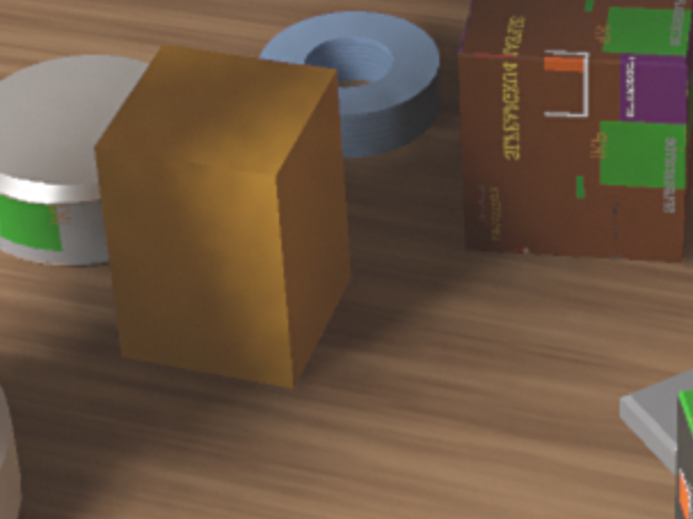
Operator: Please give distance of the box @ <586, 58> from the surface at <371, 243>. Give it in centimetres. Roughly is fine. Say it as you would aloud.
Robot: Eleven centimetres.
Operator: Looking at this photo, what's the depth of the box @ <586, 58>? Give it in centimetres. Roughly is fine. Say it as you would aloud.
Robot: Eighty-nine centimetres.
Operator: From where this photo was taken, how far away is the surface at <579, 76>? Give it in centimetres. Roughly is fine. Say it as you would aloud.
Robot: Ninety centimetres.
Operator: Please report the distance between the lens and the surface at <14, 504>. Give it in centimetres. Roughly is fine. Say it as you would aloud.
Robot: Eighty-five centimetres.
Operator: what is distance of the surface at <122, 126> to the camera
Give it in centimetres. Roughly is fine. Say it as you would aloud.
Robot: Eighty-seven centimetres.
